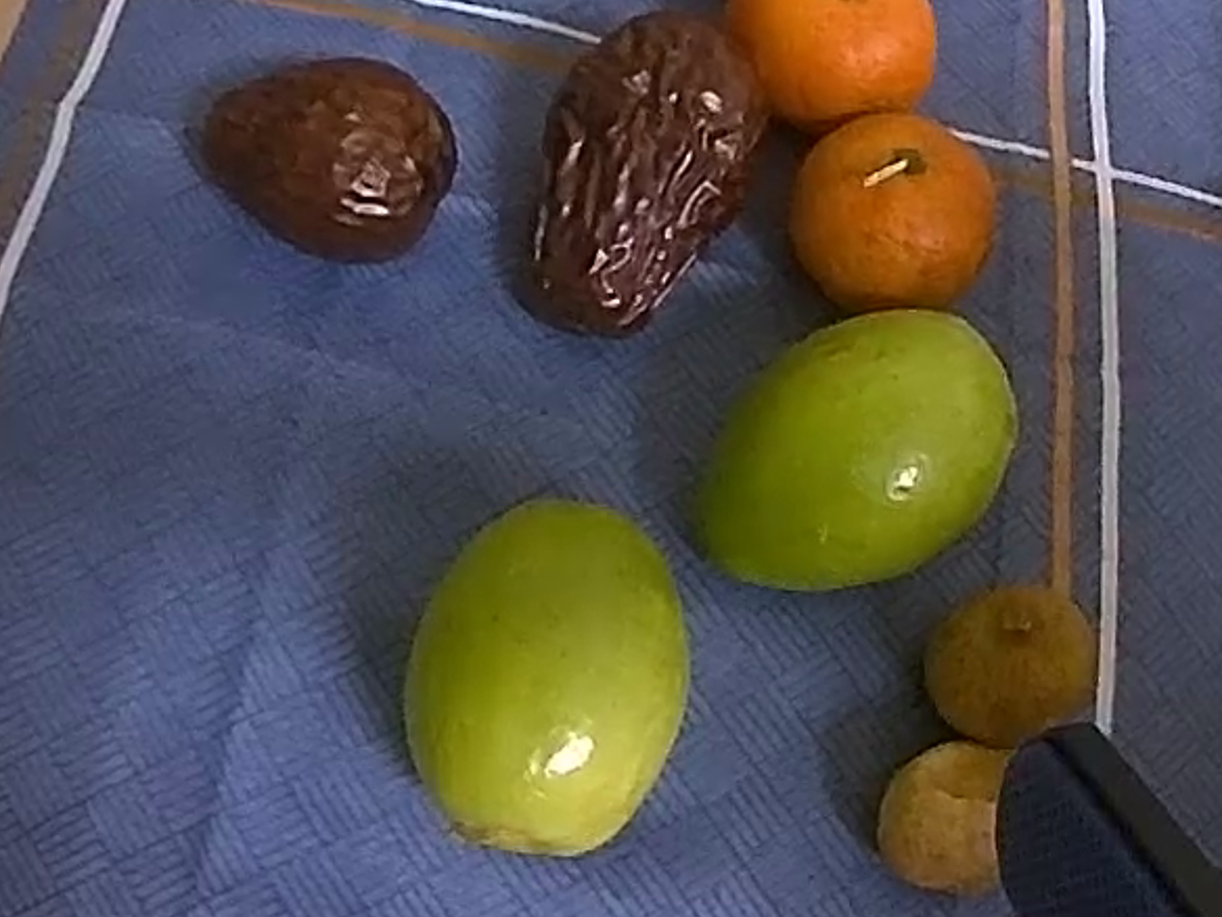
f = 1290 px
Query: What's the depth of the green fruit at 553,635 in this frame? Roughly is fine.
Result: 17 centimetres
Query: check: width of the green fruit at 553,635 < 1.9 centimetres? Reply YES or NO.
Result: NO
